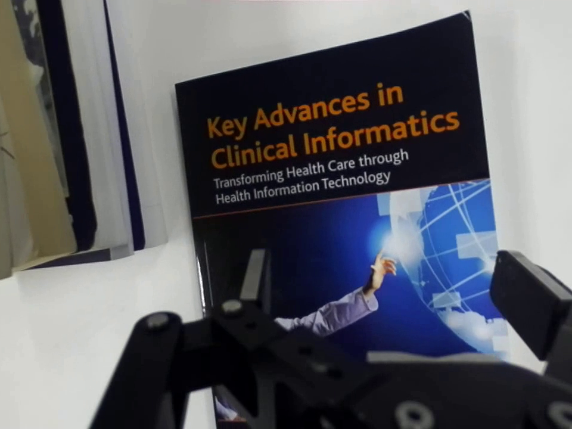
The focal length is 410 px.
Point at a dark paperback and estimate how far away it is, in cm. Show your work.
Position in the image: (333, 137)
Endpoints: (192, 219), (490, 184)
Size in pixels = sqrt((490 - 192)^2 + (219 - 184)^2) = 300 px
Physical size ≈ 15.1 cm
Depth = focal length * physical size / size in pixels = 410 * 15.1 / 300 = 20.6 cm
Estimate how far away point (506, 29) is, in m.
0.193
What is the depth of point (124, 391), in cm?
8.3
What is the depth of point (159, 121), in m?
0.242
